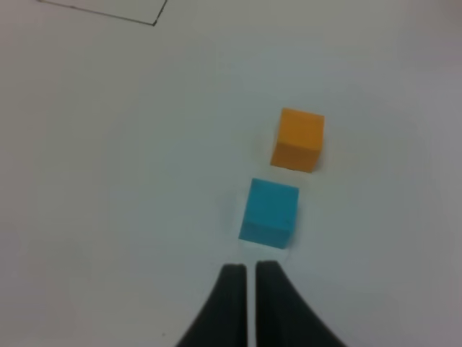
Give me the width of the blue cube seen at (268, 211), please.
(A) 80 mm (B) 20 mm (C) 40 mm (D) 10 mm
C
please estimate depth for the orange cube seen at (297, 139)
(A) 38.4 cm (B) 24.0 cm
A
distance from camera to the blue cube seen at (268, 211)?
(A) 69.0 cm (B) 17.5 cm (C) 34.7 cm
C
